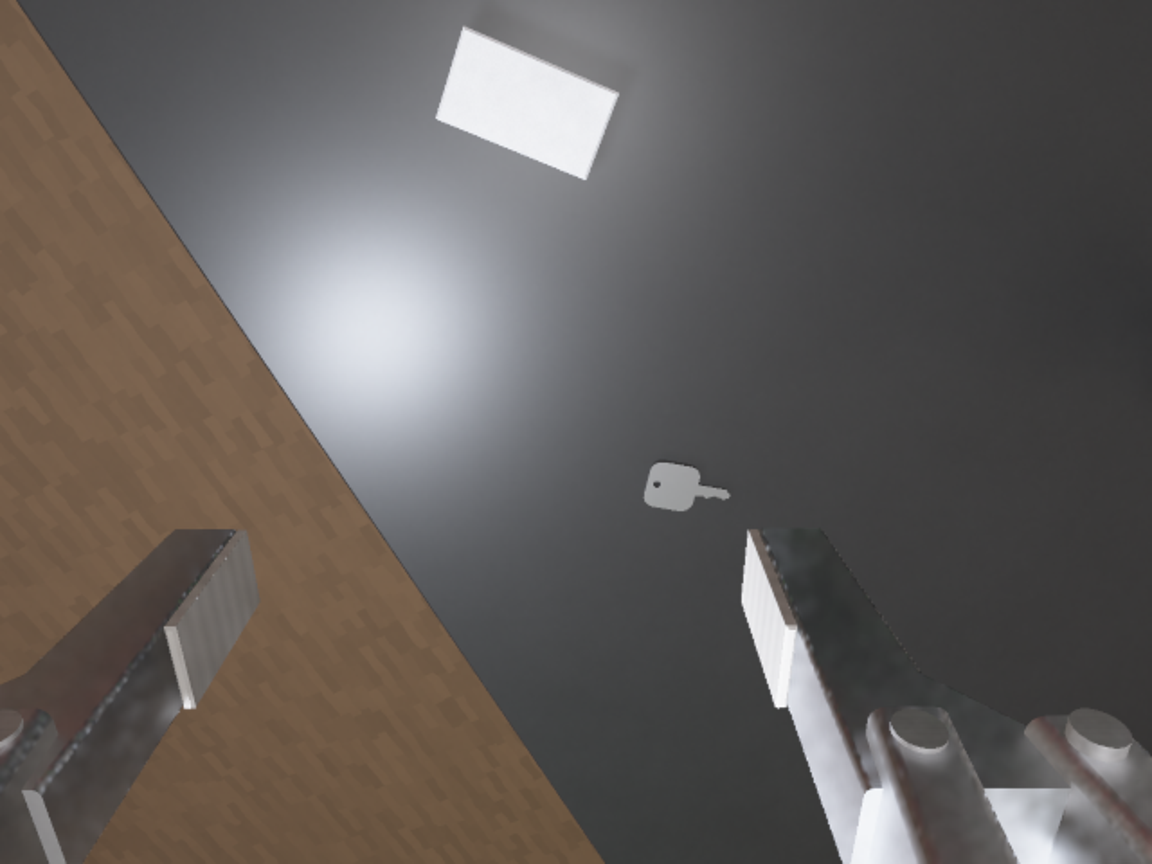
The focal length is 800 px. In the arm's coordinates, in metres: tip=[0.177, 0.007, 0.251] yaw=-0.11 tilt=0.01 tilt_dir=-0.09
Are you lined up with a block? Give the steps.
Block: at (526, 103)
Where the gripper would land: (547, 221)
Error right in the picture ≈ -0.009 m
Error up in the picture ≈ 0.051 m
Picture right, in the arm's axes = (cos(yaw), sin(yaw)) = (cos(-0.11), sin(-0.11)) = (0.994, -0.110)
Picture up, in the arm's axes = (-sin(yaw), cos(yaw)) = (0.110, 0.994)
Move = error right × picture right + error up × picture up = -0.009 × (0.994, -0.110) + 0.051 × (0.110, 0.994) = (-0.003, 0.052) m
Target = tip + move = (0.177, 0.007) + (-0.003, 0.052) = (0.174, 0.059) m
Distance to move = √((-0.003)² + 0.052²) = 0.052 m
Lined up (within 0.02 m)? 0.052 ≥ 0.02, so no
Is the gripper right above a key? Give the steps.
Key: at (677, 486)
Where the gripper would land: (547, 221)
Error right in the picture ≈ 0.067 m
Error up in the picture ≈ -0.137 m
Picture right, in the arm's axes = (cos(yaw), sin(yaw)) = (cos(-0.11), sin(-0.11)) = (0.994, -0.110)
Picture up, in the arm's axes = (-sin(yaw), cos(yaw)) = (0.110, 0.994)
Move = error right × picture right + error up × picture up = 0.067 × (0.994, -0.110) + (-0.137) × (0.110, 0.994) = (0.052, -0.144) m
Target = tip + move = (0.177, 0.007) + (0.052, -0.144) = (0.229, -0.137) m
Distance to move = √(0.052² + (-0.144)²) = 0.153 m
Lined up (within 0.02 m)? 0.153 ≥ 0.02, so no
